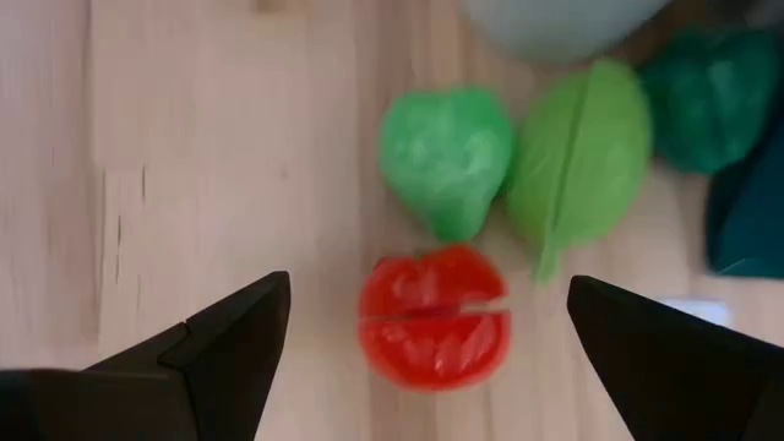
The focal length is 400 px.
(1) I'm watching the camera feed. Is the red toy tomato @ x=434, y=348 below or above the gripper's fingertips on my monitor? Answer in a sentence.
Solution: The red toy tomato @ x=434, y=348 appears below the gripper's fingertips in the photo.
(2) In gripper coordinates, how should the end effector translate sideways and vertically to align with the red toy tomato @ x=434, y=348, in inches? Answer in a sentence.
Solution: The gripper should go 0.2 inches to the right and 1.0 inches down.
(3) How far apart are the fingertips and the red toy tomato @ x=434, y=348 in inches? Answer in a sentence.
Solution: The separation between the fingertips and the red toy tomato @ x=434, y=348 measures 1.0 inches.
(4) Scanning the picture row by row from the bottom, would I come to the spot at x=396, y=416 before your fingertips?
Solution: Yes.
